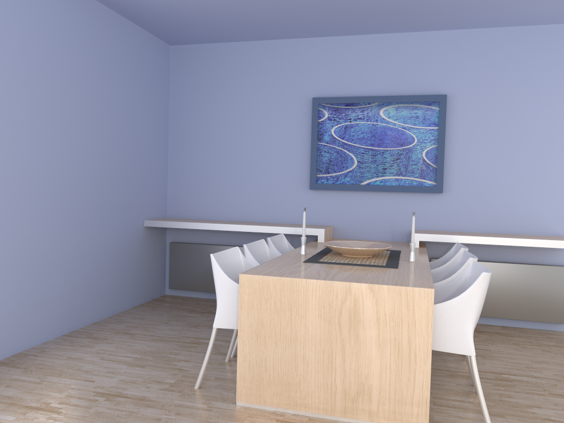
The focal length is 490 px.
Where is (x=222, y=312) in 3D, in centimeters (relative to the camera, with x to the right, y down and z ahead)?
(-34, 58, 282)

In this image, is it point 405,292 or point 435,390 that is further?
point 435,390

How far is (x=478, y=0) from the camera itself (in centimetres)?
380

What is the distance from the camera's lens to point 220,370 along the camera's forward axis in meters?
3.16

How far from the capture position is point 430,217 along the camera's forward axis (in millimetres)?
4597

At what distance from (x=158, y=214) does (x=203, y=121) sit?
43.0 inches

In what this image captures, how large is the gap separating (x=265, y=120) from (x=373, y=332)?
3.04 metres

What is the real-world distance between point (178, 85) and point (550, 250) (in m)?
3.99

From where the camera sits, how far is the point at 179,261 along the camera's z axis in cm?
521

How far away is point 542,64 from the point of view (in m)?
4.31

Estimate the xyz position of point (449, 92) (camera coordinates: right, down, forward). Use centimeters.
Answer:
(155, -110, 452)

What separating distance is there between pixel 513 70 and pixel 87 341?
4.24m

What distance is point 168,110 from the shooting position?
17.2 feet

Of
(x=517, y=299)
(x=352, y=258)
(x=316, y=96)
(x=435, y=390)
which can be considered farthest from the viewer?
(x=316, y=96)

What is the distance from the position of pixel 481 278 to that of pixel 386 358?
0.62m

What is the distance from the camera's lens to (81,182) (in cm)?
394

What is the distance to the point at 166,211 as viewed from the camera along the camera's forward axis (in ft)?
17.4

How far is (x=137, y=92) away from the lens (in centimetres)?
467

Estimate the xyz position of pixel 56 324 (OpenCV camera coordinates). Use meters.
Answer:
(-1.72, 0.86, 3.72)

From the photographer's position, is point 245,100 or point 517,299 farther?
point 245,100

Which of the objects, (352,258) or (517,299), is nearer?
(352,258)

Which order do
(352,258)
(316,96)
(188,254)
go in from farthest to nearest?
(188,254)
(316,96)
(352,258)

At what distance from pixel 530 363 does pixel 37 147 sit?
3.82 metres
